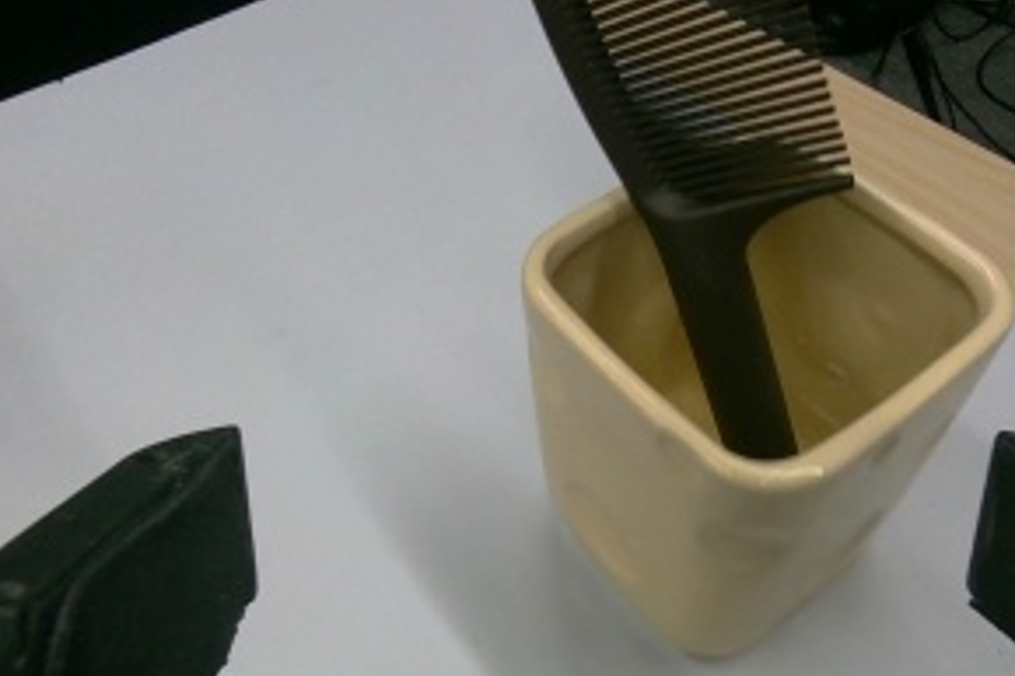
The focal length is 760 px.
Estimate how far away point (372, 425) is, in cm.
27.6
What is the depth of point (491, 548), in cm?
24.6
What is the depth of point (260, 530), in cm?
25.5
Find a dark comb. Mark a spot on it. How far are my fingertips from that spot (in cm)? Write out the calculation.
Where the fingertips would meet: at (605, 453), depth ≈ 11.2 cm
Dark comb: at (691, 68), depth ≈ 15.4 cm
Forward = object depth - fingertip depth = 15.4 - 11.2 = 4.2 cm
Right of the fingertips ≈ 2.1 cm
Down from the fingertips ≈ -7.6 cm
Total distance = sqrt(forward^2 + right^2 + down^2) = sqrt(4.2^2 + 2.1^2 + (-7.6)^2) = 8.9 cm
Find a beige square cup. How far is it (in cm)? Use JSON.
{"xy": [719, 534], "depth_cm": 15.2}
